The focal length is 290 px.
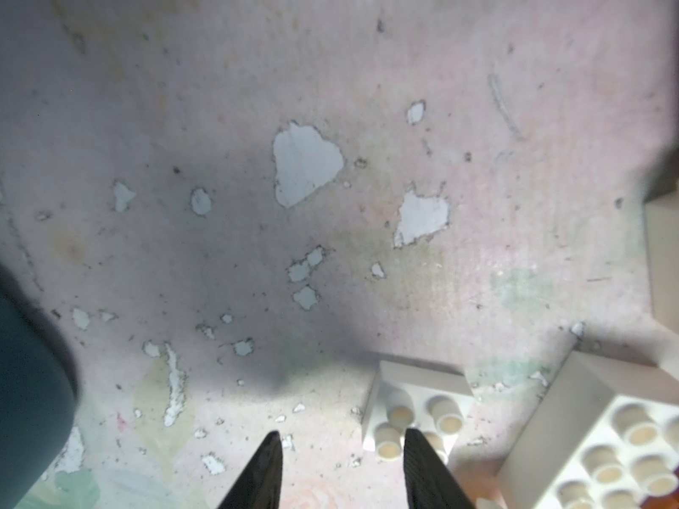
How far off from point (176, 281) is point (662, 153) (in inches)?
5.46

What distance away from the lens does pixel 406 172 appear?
0.256ft

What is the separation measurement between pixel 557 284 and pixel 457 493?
0.062 m

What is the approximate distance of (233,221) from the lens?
85mm

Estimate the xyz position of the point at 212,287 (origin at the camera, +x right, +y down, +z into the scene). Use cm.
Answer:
(-4.1, 1.0, 9.3)

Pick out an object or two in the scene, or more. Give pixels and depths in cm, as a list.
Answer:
- small white brick (430, 395): 9.1 cm

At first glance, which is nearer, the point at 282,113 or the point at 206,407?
the point at 282,113

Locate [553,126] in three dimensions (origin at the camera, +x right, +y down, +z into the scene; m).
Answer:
(0.053, -0.029, 0.072)

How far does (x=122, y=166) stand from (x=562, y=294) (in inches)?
5.24

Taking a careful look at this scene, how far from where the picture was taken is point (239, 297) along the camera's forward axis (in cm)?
9.3

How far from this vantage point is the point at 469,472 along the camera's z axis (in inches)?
4.41

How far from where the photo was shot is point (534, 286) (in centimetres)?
8.5

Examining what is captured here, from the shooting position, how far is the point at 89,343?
0.337ft

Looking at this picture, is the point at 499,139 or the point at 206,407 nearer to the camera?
the point at 499,139

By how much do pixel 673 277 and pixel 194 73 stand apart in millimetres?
133

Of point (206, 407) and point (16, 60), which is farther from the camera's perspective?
point (206, 407)

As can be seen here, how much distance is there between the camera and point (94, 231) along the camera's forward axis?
89mm

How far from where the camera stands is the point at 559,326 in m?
0.089
